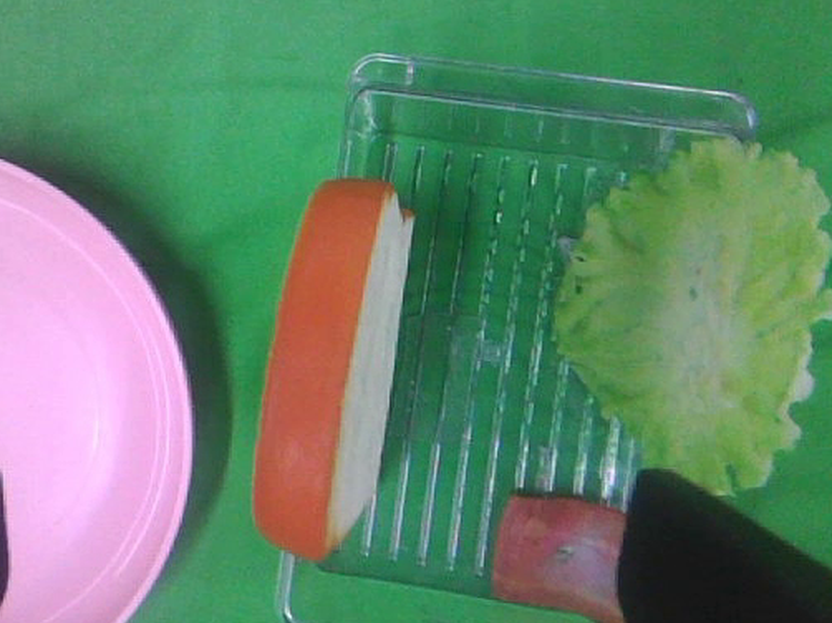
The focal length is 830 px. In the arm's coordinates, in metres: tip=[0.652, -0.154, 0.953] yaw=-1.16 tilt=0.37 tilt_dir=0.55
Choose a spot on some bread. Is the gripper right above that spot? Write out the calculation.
Bread: pixel (335, 358)
Going straight down, the gripper lands at: (328, 445)
Gap right in the image ≈ 0.001 m
Gap up in the image ≈ 0.020 m
Image right, in the arm's axes = (cos(yaw), sin(yaw)) = (cos(-1.16), sin(-1.16)) = (0.399, -0.917)
Image up, in the arm's axes = (-sin(yaw), cos(yaw)) = (0.917, 0.399)
Move = gap right * image right + gap up * image up = 0.001 * (0.399, -0.917) + 0.020 * (0.917, 0.399) = (0.019, 0.007) m
New position = tip + move = (0.652, -0.154) + (0.019, 0.007) = (0.671, -0.147) m
Distance to move = sqrt(0.019^2 + 0.007^2) = 0.02025 m
Lined up (within 0.02 m)? 0.02025 >= 0.02, so no
